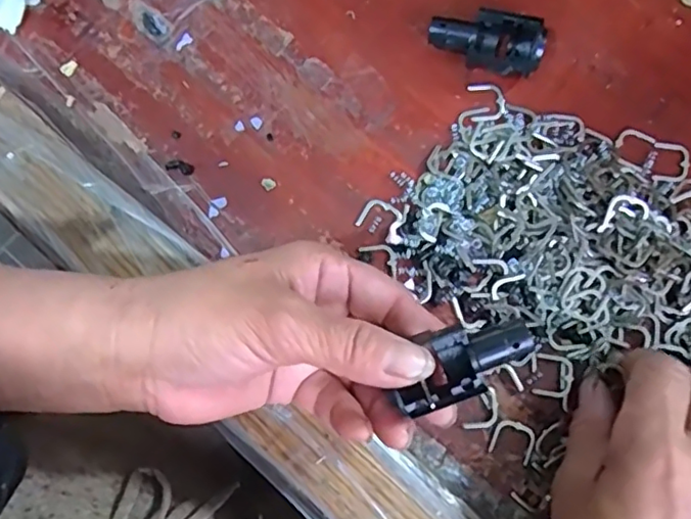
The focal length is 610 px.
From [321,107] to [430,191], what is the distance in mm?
69

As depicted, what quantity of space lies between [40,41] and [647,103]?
0.305 metres

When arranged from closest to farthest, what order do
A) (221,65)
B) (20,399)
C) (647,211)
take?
(20,399)
(647,211)
(221,65)

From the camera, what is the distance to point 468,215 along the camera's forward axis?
0.926 ft

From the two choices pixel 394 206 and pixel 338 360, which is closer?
pixel 338 360

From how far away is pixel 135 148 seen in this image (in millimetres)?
301

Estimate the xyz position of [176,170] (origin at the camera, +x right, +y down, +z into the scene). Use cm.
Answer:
(-8.2, -4.3, 29.6)

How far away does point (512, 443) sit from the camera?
0.272 meters

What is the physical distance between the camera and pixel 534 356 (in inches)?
10.93

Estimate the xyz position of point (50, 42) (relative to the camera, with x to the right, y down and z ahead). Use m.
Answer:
(-0.150, -0.110, 0.311)

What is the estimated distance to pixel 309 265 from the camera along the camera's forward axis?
223mm

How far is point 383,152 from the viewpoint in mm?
298

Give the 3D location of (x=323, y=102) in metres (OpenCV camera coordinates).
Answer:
(-0.011, -0.078, 0.303)

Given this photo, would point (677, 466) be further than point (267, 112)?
No

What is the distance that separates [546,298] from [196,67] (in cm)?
20.3

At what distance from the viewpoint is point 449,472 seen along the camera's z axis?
26.9 centimetres

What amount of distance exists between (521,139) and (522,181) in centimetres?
2.1

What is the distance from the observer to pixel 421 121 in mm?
299

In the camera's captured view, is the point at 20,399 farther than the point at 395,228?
No

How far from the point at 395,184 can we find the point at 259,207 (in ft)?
0.217

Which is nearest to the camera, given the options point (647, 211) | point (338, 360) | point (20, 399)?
point (338, 360)

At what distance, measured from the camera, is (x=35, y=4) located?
1.027 feet

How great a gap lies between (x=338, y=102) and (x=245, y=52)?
54 mm
